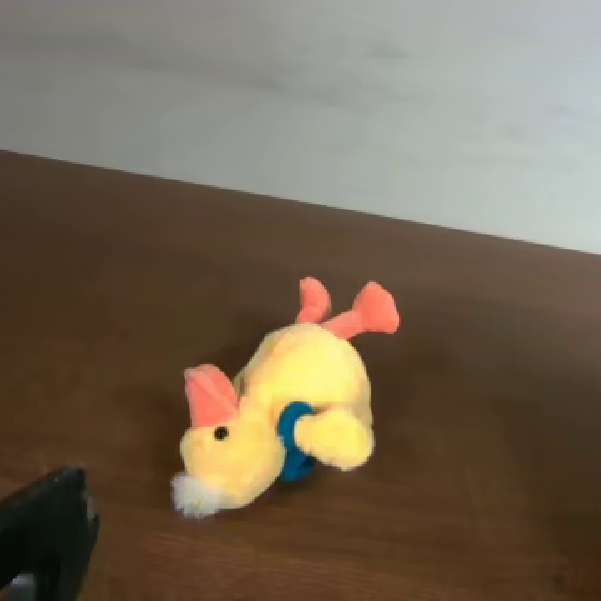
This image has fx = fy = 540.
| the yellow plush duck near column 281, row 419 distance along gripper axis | 144mm |
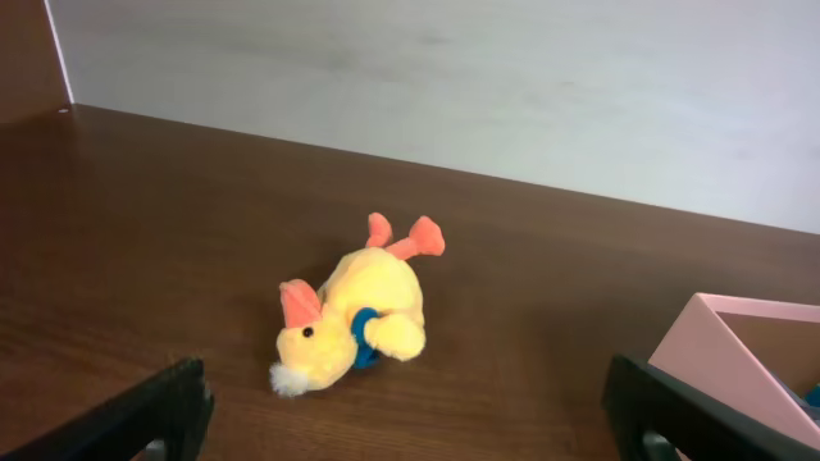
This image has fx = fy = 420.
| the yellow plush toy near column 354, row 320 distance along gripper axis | 143mm |
